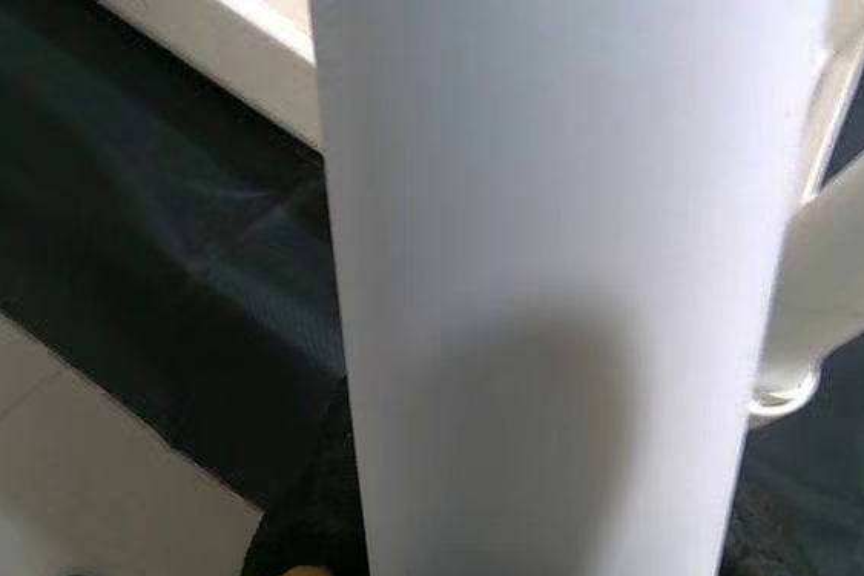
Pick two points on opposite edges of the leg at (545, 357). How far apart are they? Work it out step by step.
True span ≈ 3.9 cm
Edge pixels: (346, 357), (757, 357)
Span in pixels = 757 − 346 = 411 px
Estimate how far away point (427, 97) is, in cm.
4.5
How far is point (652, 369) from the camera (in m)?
0.052
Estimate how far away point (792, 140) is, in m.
0.050
